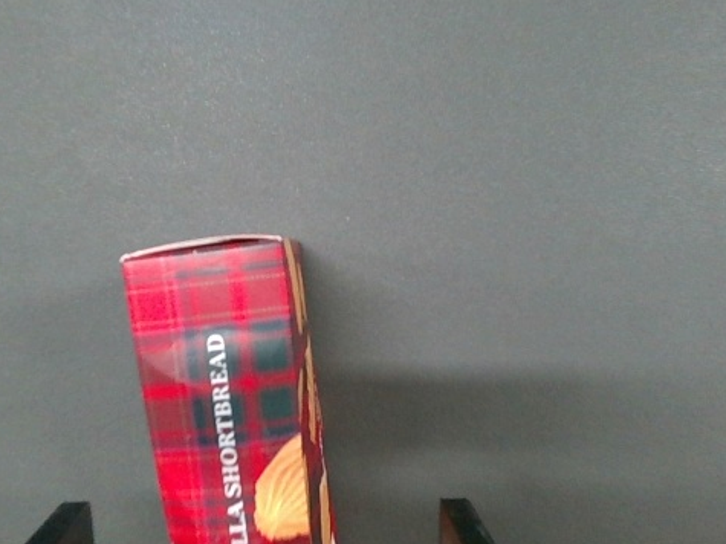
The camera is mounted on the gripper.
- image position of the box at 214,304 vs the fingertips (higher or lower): Higher.
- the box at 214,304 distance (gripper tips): 61 mm.
